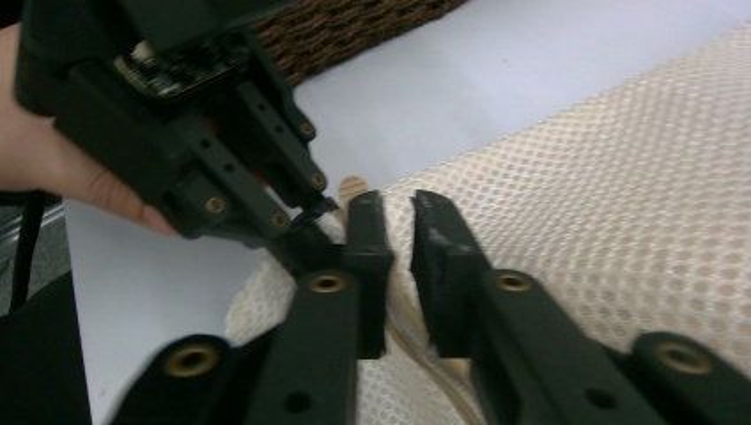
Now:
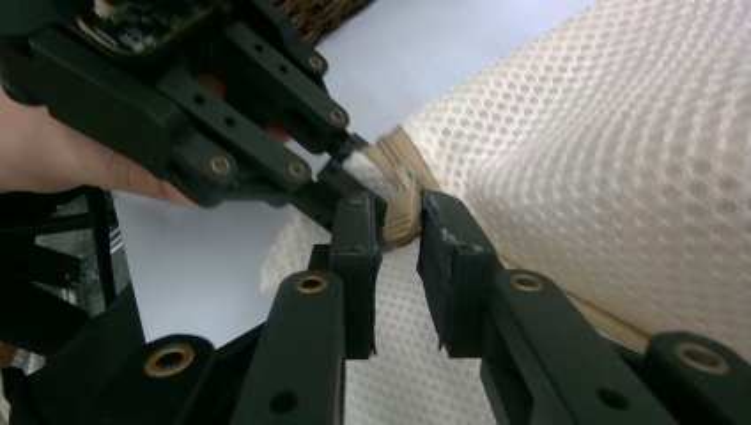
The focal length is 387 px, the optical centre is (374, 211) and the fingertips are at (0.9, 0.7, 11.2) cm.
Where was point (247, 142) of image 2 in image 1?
[241, 189]
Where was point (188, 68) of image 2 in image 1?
[198, 112]
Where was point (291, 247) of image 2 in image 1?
[259, 293]
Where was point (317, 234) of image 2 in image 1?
[284, 282]
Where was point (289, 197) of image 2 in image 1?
[265, 241]
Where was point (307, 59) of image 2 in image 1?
[300, 125]
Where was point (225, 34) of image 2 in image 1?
[235, 89]
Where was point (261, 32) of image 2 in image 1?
[265, 93]
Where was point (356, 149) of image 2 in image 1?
[329, 211]
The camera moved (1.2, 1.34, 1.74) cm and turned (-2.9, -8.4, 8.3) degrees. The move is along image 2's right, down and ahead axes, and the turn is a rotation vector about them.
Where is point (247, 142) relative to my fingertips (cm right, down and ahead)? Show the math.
In image 1: (241, 189)
Lens distortion: small
With the camera's turn undone = (241, 189) rotated by (2.9, 8.4, -8.3) degrees = (298, 185)
Disparity in x = 298 − 247 = 51 px
Pixels from centre = 298 − 374 = -76 px
Depth = (focal length × move right − pixels from centre × move ahead) / disparity = (387 × 1.2 − (-76) × 1.74) / 51 = (464.4 − (-132.24)) / 51 = 596.64 / 51 = 11.7 cm
Right of the camera = (x − centre x) × depth / focal length = (247 − 374) × 11.7 / 387 = -3.8 cm
Down from the camera = (y − centre y) × depth / focal length = (142 − 211) × 11.7 / 387 = -2.1 cm
From the fingertips = (right, down, depth) − fingertips = (-3.8, -2.1, 11.7) − (0.9, 0.7, 11.2) = (-4.7, -2.8, 0.5) cm
Would the fingertips close on that exact spot? no
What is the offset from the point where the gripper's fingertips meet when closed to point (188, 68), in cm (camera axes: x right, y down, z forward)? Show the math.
In image 1: (198, 112)
Lens distortion: small
With the camera's turn undone = (198, 112) rotated by (2.9, 8.4, -8.3) degrees = (248, 119)
Disparity in x = 248 − 188 = 60 px
Pixels from centre = 248 − 374 = -126 px
Depth = (focal length × move right − pixels from centre × move ahead) / disparity = (387 × 1.2 − (-126) × 1.74) / 60 = (464.4 − (-219.24)) / 60 = 683.64 / 60 = 11.4 cm
Right of the camera = (x − centre x) × depth / focal length = (188 − 374) × 11.4 / 387 = -5.5 cm
Down from the camera = (y − centre y) × depth / focal length = (68 − 211) × 11.4 / 387 = -4.2 cm
From the fingertips = (right, down, depth) − fingertips = (-5.5, -4.2, 11.4) − (0.9, 0.7, 11.2) = (-6.4, -4.9, 0.2) cm
Would the fingertips close on that exact spot? no
